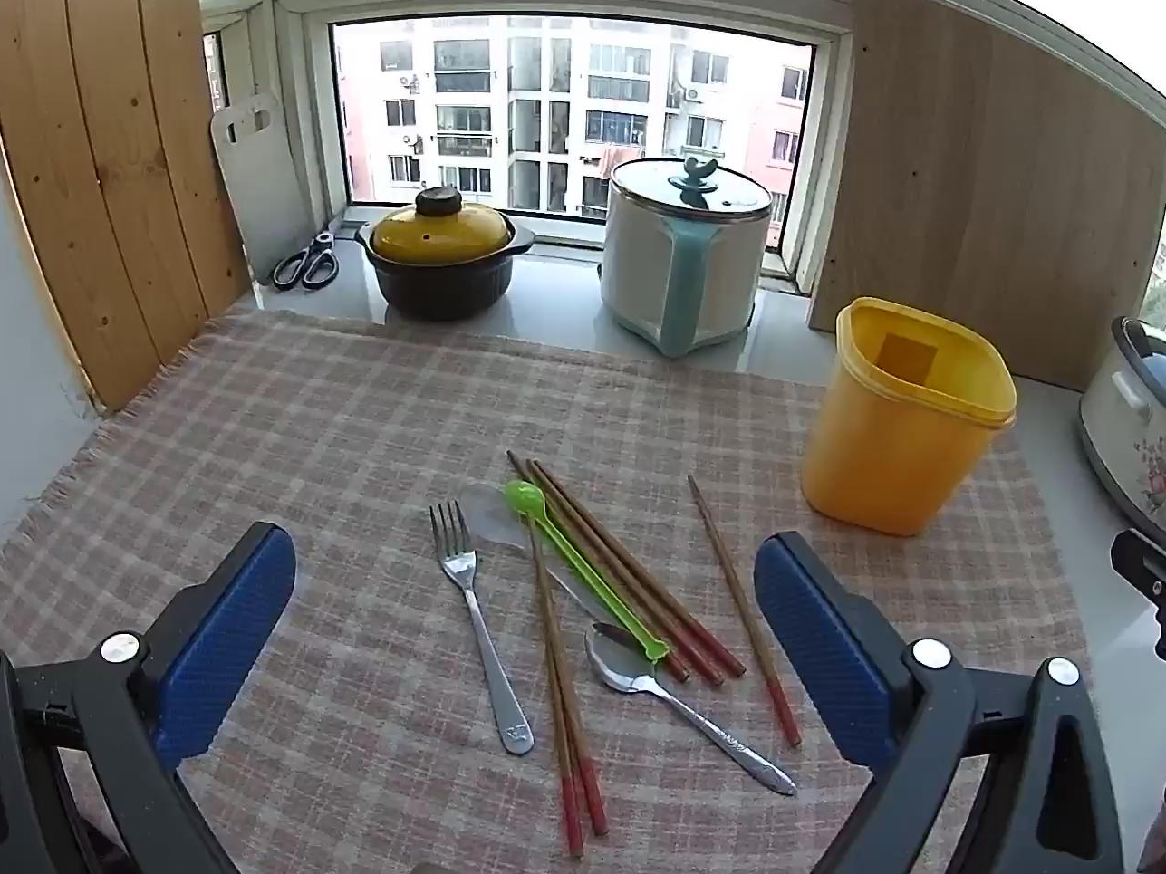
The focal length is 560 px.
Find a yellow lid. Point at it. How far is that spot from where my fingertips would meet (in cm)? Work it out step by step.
Where the fingertips would meet: pixel (517, 519), depth ≈ 13.1 cm
Yellow lid: pixel (438, 228), depth ≈ 55.1 cm
Forward = object depth - fingertip depth = 55.1 - 13.1 = 42.0 cm
Right of the fingertips ≈ -8.2 cm
Down from the fingertips ≈ -18.2 cm
Total distance = √(forward² + right² + down²) = √(42.0² + (-8.2)² + (-18.2)²) = 46.5 cm
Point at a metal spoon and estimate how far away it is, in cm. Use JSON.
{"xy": [619, 666], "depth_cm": 28.9}
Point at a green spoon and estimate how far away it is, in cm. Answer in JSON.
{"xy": [524, 498], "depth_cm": 39.3}
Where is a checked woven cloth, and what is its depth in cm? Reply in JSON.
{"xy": [358, 760], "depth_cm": 24.8}
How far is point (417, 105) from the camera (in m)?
0.699
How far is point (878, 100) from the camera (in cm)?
44.6
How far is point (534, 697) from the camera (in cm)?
28.4
